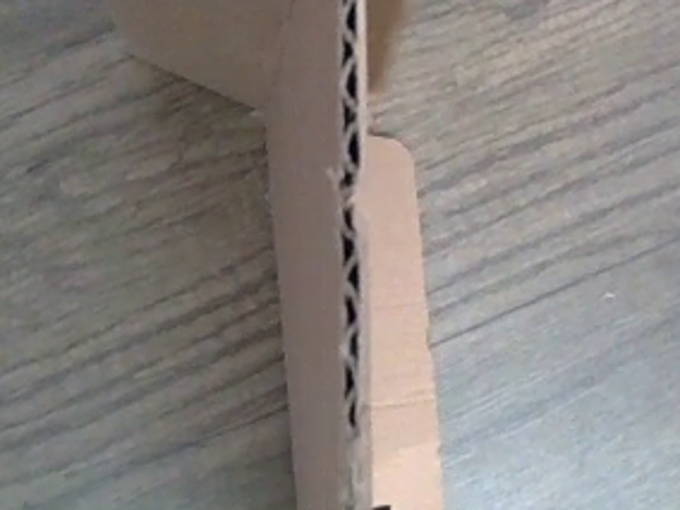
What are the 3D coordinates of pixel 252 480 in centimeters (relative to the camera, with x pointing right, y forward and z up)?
(-3.3, 36.1, -8.6)

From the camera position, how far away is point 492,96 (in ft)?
1.274

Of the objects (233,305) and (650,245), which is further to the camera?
(650,245)

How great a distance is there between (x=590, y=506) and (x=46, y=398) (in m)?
0.220

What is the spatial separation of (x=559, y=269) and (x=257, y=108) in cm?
14.1

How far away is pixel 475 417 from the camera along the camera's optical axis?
1.245ft

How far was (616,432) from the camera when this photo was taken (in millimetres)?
391

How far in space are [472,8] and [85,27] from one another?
15.7 cm

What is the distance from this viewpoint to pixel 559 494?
1.262ft

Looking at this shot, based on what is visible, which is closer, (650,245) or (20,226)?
(20,226)

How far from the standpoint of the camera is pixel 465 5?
0.388 m

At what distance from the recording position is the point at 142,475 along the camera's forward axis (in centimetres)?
35.3

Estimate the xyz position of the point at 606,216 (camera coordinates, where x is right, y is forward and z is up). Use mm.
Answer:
(113, 395, 16)

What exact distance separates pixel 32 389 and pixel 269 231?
106mm

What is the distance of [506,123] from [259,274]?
120 millimetres

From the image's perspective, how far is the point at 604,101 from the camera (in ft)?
1.306

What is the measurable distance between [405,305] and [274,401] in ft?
0.210

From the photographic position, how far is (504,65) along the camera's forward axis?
1.281ft

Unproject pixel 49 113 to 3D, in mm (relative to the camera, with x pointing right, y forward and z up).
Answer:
(-110, 354, 53)

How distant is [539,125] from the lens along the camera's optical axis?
1.286 ft
